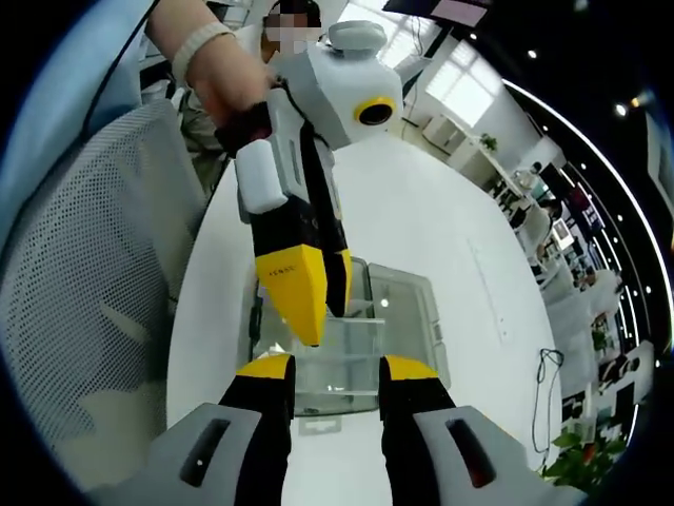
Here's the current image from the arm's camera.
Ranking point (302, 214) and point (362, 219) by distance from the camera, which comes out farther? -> point (362, 219)
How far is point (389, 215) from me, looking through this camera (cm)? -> 40.4
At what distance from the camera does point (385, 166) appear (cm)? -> 52.2
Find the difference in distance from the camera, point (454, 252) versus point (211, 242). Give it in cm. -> 21.6
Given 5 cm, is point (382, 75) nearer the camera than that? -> No.
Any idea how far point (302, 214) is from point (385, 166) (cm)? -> 49.9
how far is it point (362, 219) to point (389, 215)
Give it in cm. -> 7.1
